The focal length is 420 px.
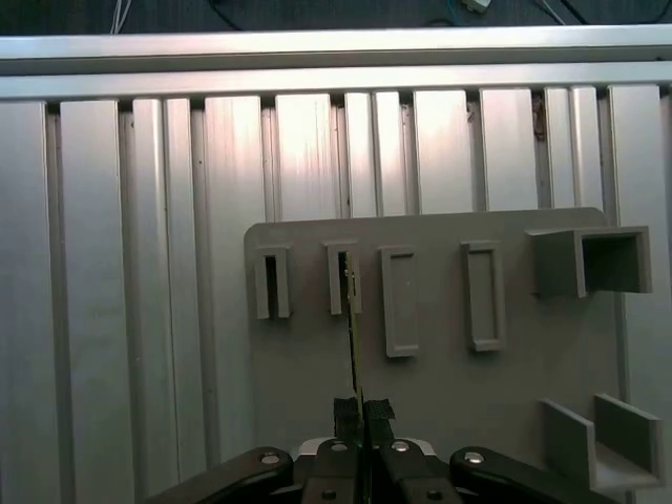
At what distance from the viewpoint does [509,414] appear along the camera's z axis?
0.232 meters

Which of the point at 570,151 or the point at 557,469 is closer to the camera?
the point at 557,469

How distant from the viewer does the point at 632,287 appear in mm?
206

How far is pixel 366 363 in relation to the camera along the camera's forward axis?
0.228 meters

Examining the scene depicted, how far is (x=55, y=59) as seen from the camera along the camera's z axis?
230mm

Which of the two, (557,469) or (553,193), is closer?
(557,469)

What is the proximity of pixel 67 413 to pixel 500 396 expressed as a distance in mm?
240

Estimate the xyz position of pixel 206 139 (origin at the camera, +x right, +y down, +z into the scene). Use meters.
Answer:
(-0.073, -0.068, 0.237)

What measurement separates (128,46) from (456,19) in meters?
1.094

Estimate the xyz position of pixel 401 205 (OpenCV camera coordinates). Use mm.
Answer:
(38, -30, 238)

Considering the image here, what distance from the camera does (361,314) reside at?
0.227 metres

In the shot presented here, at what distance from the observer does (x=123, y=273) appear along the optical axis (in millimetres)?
229

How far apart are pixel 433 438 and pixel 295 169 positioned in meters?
0.169

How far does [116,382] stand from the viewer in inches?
8.96

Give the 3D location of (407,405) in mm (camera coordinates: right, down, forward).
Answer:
(41, 81, 229)

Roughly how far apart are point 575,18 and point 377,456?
1383 mm

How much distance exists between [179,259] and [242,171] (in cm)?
6.1

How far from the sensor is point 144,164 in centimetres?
23.3

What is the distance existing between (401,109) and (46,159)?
8.00 inches

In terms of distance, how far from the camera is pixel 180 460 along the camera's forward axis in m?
0.229
